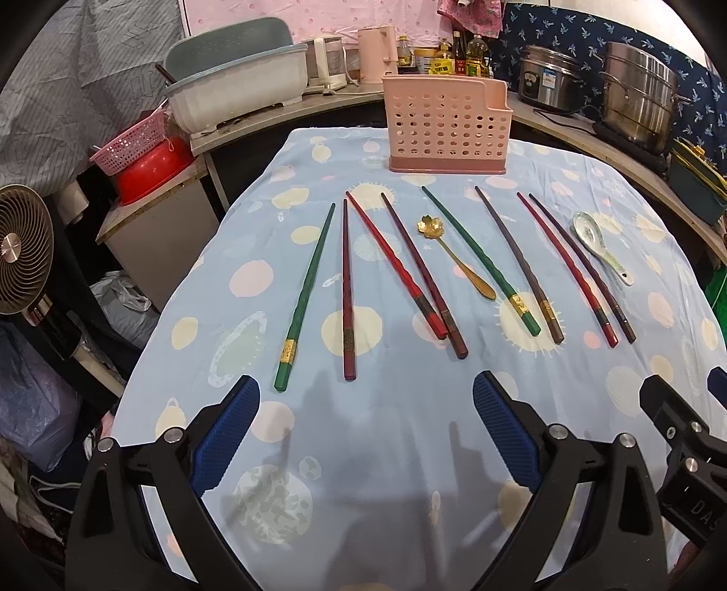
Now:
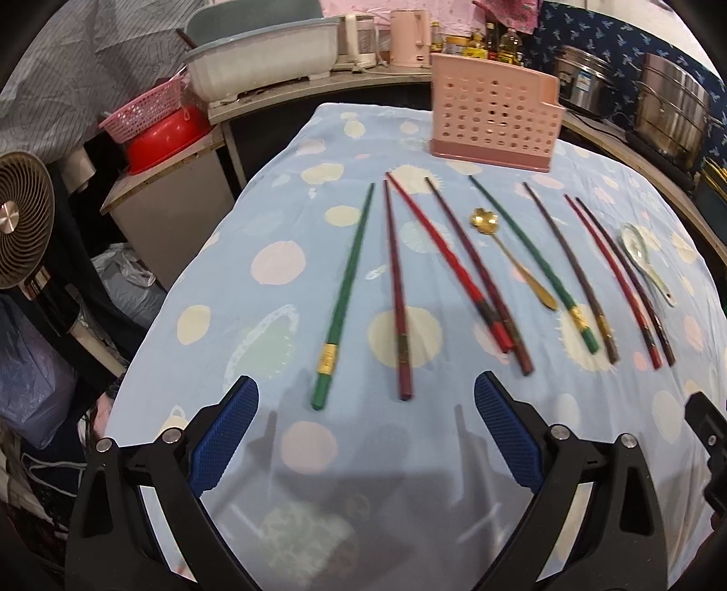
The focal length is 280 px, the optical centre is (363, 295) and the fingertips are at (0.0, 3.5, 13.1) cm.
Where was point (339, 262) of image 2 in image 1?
[301, 275]
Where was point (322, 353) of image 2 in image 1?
[284, 347]
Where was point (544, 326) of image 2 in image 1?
[482, 314]
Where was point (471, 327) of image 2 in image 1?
[410, 319]
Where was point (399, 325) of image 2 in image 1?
[346, 321]
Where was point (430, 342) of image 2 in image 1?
[372, 333]
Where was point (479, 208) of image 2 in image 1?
[426, 216]
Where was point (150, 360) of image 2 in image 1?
[148, 369]
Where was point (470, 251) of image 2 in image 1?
[414, 255]
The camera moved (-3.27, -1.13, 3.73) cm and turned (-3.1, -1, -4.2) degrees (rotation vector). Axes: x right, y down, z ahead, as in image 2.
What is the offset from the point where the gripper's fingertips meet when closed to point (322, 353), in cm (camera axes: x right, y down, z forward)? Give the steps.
In image 1: (284, 347)
Lens distortion: too large to triangulate
Depth: about 16.6 cm
Right of the camera = (x - centre x) * depth / focal length = (322 - 363) * 16.6 / 280 = -2.4 cm
Down from the camera = (y - centre y) * depth / focal length = (353 - 295) * 16.6 / 280 = 3.4 cm
Offset = (right, down, depth) - fingertips = (-2.4, 3.4, 16.6) - (0.0, 3.5, 13.1) = (-2.4, -0.1, 3.5) cm
Is that point where the fingertips would close? no
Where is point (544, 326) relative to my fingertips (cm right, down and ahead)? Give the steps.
In image 1: (482, 314)
Lens distortion: too large to triangulate
Depth: about 16.9 cm
Right of the camera: about 12.9 cm
Down from the camera: about 2.2 cm
Offset = (right, down, depth) - fingertips = (12.9, 2.2, 16.9) - (0.0, 3.5, 13.1) = (12.9, -1.3, 3.8) cm
Is that point where the fingertips would close? no
